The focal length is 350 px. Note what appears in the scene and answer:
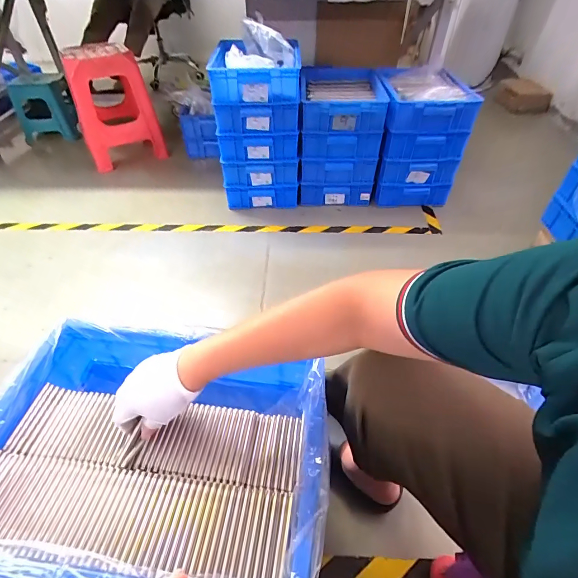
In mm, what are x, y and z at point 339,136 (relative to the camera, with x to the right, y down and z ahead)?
(178, -537, 1249)

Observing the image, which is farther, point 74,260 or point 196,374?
point 74,260

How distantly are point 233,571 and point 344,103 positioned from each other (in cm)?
128.5

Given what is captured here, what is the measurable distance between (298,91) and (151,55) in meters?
1.69

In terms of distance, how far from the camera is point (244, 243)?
134.5cm

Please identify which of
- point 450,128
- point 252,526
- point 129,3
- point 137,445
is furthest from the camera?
point 129,3

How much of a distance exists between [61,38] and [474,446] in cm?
260.2

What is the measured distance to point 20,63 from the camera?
6.275 feet

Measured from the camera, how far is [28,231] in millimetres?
1307

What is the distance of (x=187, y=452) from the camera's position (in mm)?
445

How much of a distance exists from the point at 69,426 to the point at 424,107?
130.2 cm

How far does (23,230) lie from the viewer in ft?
4.30

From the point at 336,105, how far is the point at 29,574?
51.19 inches

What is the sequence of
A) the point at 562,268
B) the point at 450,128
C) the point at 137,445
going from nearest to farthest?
the point at 562,268, the point at 137,445, the point at 450,128

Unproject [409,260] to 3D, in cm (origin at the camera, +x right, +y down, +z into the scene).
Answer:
(43.4, -10.4, 127.8)

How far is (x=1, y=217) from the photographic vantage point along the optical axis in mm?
1379

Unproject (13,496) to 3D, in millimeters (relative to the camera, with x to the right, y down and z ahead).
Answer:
(-312, 234, 401)

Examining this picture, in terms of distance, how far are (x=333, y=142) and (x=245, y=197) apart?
39.8 centimetres

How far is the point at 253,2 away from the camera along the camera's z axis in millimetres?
1284

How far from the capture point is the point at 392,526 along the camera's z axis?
0.70 m

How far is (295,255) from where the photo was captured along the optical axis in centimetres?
128.4

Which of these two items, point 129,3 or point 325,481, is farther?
point 129,3
